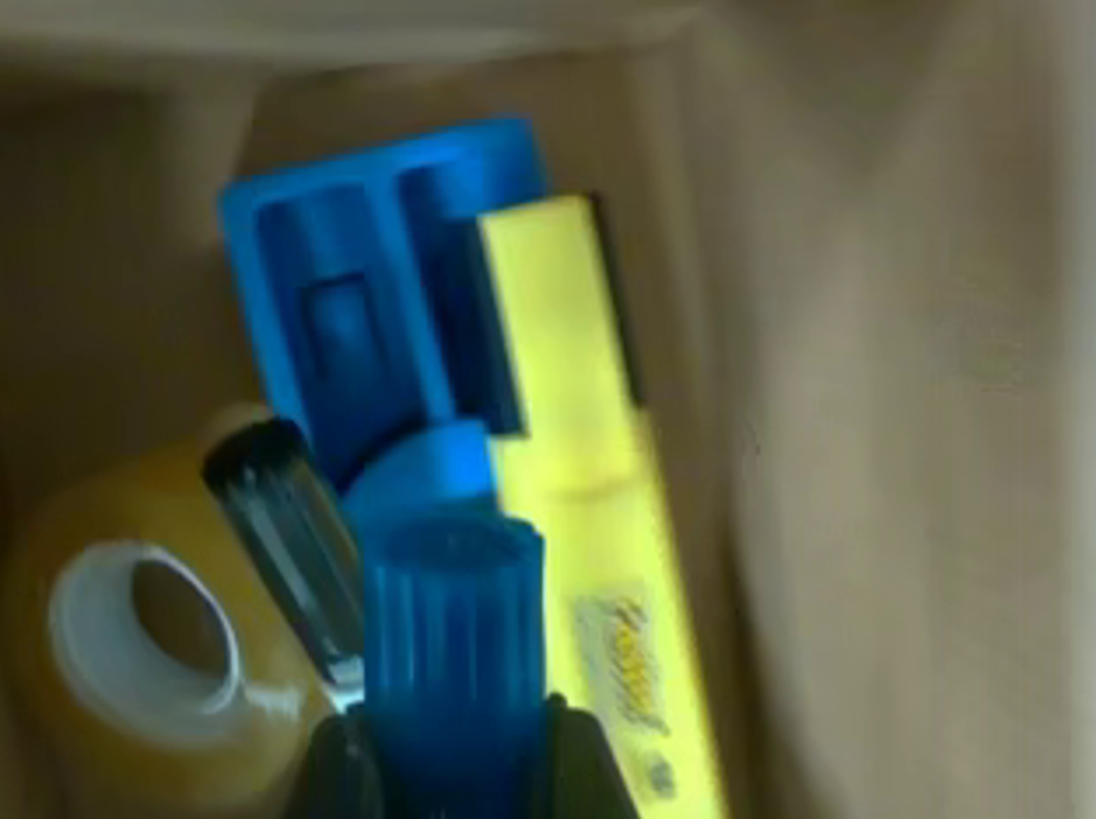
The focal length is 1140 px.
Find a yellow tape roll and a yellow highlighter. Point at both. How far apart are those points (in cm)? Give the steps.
Yellow tape roll: at (183, 729), depth: about 18.7 cm
Yellow highlighter: at (583, 477), depth: about 17.6 cm
Difference in the image plane: about 7.8 cm
Depth difference = 18.7 - 17.6 = 1.1 cm
Total distance = sqrt(difference in the image plane^2 + depth difference^2) = sqrt(7.8^2 + 1.1^2) = 7.9 cm
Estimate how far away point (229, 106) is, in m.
0.201
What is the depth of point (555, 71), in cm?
21.1
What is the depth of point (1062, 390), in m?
0.132
